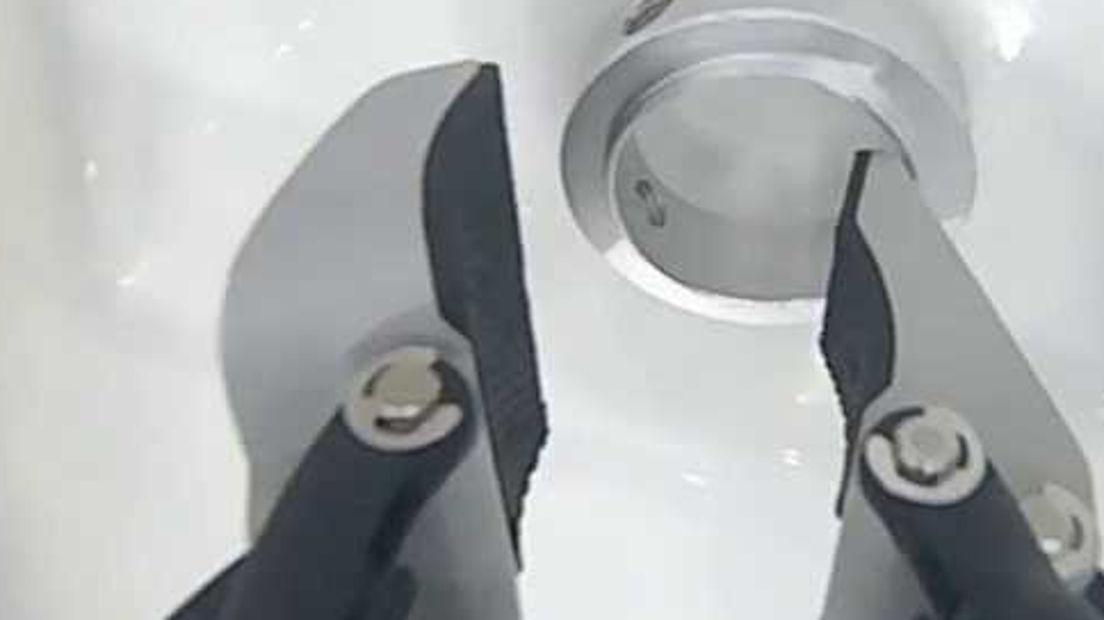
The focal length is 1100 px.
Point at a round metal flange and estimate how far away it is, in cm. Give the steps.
Pixel: (747, 74)
Endpoints: (591, 238), (929, 17)
Size in pixels = sqrt((929 - 591)^2 + (238 - 17)^2) = 404 px
Actual size ≈ 5.0 cm
Depth = focal length * actual size / size in pixels = 1100 * 5.0 / 404 = 13.6 cm
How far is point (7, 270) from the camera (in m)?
0.183
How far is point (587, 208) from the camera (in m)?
0.141
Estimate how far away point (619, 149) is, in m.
0.137
